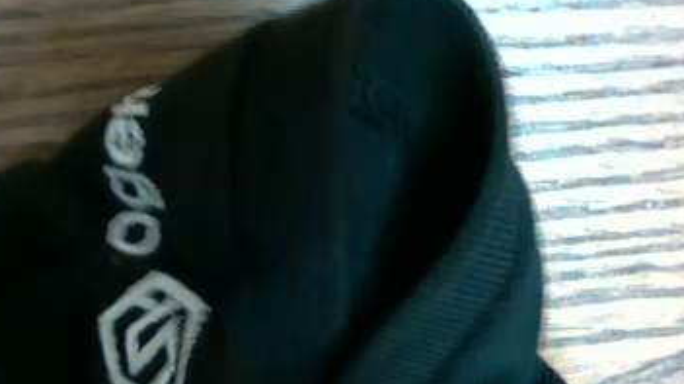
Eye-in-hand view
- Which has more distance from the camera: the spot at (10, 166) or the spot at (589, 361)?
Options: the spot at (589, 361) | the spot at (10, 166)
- the spot at (589, 361)
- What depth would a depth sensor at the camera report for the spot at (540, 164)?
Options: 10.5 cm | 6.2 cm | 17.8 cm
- 10.5 cm
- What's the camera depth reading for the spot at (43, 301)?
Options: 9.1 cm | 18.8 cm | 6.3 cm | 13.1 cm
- 9.1 cm
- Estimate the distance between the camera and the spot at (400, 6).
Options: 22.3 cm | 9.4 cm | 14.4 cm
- 9.4 cm
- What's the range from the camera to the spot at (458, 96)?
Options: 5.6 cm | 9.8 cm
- 9.8 cm
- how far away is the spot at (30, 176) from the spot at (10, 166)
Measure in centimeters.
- 0.4 cm
